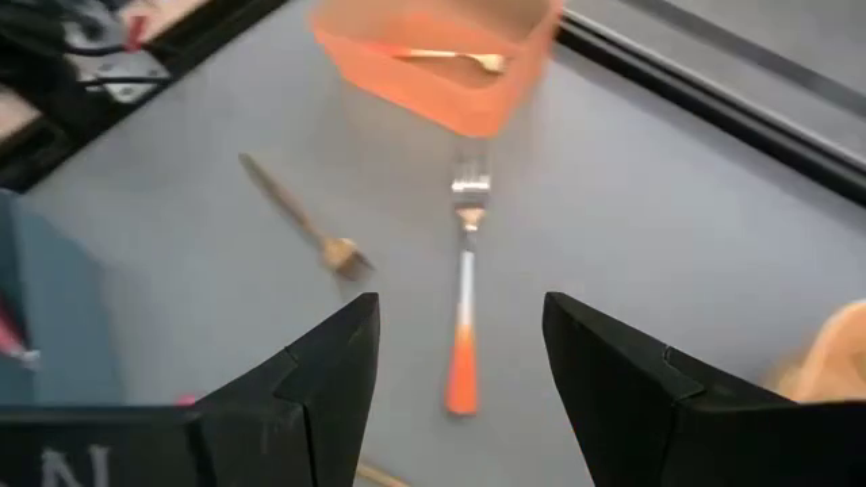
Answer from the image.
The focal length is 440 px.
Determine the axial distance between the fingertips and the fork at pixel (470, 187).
About 24.8 centimetres.
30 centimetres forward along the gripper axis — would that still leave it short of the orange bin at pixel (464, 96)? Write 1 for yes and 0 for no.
0
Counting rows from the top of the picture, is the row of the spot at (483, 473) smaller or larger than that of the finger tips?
Larger.
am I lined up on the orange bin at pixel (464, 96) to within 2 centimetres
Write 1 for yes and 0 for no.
0
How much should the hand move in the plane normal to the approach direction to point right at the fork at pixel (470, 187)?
2.1 centimetres right and 3.0 centimetres down.
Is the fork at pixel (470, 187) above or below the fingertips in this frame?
Above.
